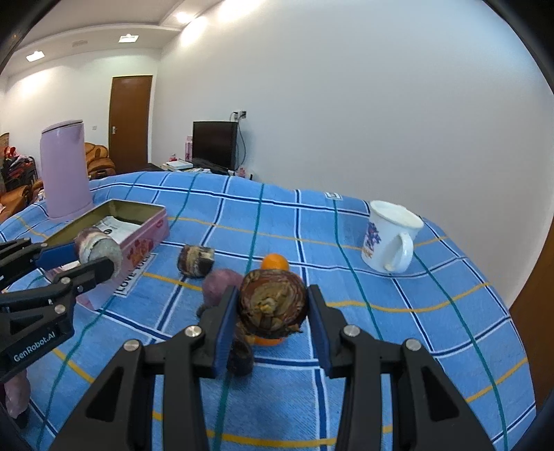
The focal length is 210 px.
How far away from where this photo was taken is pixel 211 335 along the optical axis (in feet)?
0.24

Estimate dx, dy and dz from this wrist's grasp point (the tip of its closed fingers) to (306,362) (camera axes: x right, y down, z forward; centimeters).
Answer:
(3.2, 7.9, 4.2)

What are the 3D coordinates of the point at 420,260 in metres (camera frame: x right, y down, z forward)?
(0.278, 0.042, 0.322)

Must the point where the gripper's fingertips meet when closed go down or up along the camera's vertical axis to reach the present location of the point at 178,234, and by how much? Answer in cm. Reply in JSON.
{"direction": "up", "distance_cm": 4.2}

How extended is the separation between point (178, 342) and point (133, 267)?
234mm

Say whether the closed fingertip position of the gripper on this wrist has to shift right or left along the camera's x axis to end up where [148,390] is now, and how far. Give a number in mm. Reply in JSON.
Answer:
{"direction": "left", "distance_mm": 45}

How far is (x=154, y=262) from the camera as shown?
266 mm

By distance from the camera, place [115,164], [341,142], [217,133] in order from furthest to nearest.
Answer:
[115,164] → [217,133] → [341,142]

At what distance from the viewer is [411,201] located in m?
1.02

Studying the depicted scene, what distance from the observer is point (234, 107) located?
1.76 meters

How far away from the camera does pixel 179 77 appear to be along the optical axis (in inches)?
91.26

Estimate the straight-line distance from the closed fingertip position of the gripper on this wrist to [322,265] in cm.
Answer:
19.9

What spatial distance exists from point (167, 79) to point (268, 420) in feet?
13.83

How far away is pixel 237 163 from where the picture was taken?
1.91m

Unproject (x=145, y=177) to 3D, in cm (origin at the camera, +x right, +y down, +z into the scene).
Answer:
(-30.5, -14.7, 43.7)

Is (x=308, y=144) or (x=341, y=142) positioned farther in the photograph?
(x=308, y=144)

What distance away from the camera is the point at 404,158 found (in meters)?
0.97

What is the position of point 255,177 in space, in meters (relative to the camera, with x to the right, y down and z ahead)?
(-0.138, -0.526, 1.824)

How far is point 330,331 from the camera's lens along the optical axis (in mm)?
77

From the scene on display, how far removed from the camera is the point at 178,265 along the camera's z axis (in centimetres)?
24.4

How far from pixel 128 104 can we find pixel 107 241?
184.03 inches

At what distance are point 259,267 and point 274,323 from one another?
194 mm

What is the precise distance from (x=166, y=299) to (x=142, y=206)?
0.20 m

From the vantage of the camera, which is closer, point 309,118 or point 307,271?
point 307,271

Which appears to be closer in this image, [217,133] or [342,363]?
[342,363]

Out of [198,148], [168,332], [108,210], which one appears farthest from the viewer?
[198,148]

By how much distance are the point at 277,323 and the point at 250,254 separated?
0.719 ft
